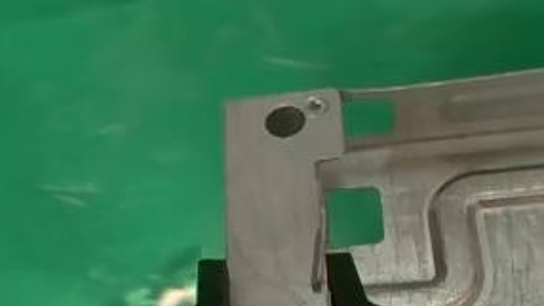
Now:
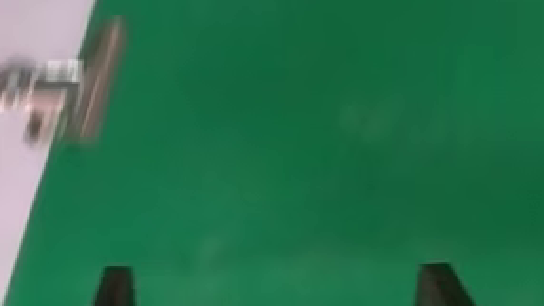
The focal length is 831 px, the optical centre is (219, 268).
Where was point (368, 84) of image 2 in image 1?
out of view
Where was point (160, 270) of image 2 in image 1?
[87, 11]
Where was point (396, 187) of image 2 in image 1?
out of view
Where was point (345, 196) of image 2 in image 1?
out of view
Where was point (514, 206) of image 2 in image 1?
out of view
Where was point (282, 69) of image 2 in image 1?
out of view
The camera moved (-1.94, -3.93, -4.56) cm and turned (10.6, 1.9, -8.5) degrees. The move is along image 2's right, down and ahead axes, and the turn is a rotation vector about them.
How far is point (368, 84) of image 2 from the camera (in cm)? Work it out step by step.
In image 1: out of view, so can't triangulate
Depth by eye ~ 34.3 cm
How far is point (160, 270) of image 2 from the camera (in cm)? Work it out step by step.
In image 1: (87, 11)
Lens distortion: small
With the camera's turn undone = (87, 11) rotated by (-10.6, -1.9, 8.5) degrees = (92, 153)
Shift in y = 153 - 270 = -117 px
Pixels from centre = 153 - 268 = -115 px
Depth = (focal length * move down - pixels from centre * move ahead) / shift = (831 * (-3.93) - (-115) * (-4.56)) / (-117) = (-3265.83 - 524.4) / (-117) = -3790.23 / (-117) = 32.4 cm
